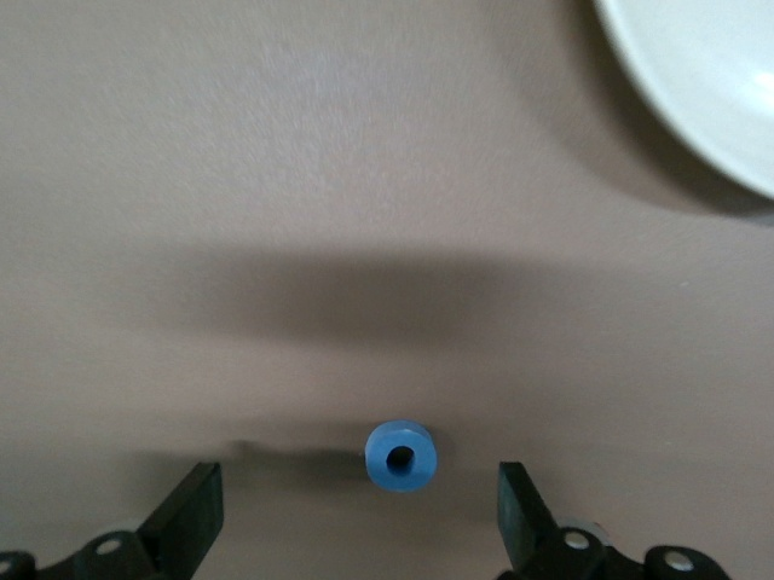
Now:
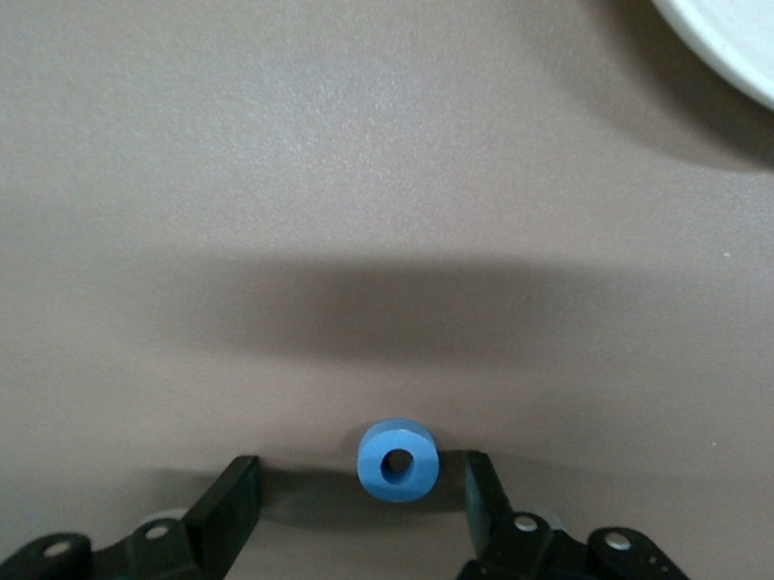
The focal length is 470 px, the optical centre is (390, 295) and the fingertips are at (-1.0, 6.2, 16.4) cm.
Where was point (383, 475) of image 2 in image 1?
[388, 468]
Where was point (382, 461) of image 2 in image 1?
[388, 457]
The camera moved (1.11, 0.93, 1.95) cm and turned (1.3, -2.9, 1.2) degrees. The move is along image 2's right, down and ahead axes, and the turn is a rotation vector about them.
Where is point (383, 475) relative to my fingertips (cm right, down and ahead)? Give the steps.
In image 1: (388, 468)
Lens distortion: small
Corrected for the turn = (388, 468) rotated by (-1.3, 2.9, -1.2) degrees = (416, 480)
Parallax in x = 416 - 383 = 33 px
Pixels from centre = 416 - 390 = 26 px
Depth = (focal length * move right - pixels from centre * move ahead) / parallax = (470 * 1.11 - 26 * 1.95) / 33 = (521.7 - 50.7) / 33 = 471 / 33 = 14.3 cm
Right of the camera = (x - centre x) * depth / focal length = (383 - 390) * 14.3 / 470 = -0.2 cm
Down from the camera = (y - centre y) * depth / focal length = (475 - 295) * 14.3 / 470 = 5.5 cm
From the fingertips = (right, down, depth) - fingertips = (-0.2, 5.5, 14.3) - (-1.0, 6.2, 16.4) = (0.8, -0.7, -2.1) cm
Between the fingers? yes
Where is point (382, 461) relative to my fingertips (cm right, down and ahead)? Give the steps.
In image 1: (388, 457)
Lens distortion: small
Corrected for the turn = (388, 457) rotated by (-1.3, 2.9, -1.2) degrees = (415, 469)
Parallax in x = 415 - 382 = 33 px
Pixels from centre = 415 - 390 = 25 px
Depth = (focal length * move right - pixels from centre * move ahead) / parallax = (470 * 1.11 - 25 * 1.95) / 33 = (521.7 - 48.75) / 33 = 472.95 / 33 = 14.3 cm
Right of the camera = (x - centre x) * depth / focal length = (382 - 390) * 14.3 / 470 = -0.2 cm
Down from the camera = (y - centre y) * depth / focal length = (461 - 295) * 14.3 / 470 = 5.1 cm
From the fingertips = (right, down, depth) - fingertips = (-0.2, 5.1, 14.3) - (-1.0, 6.2, 16.4) = (0.8, -1.1, -2.1) cm
Between the fingers? maybe
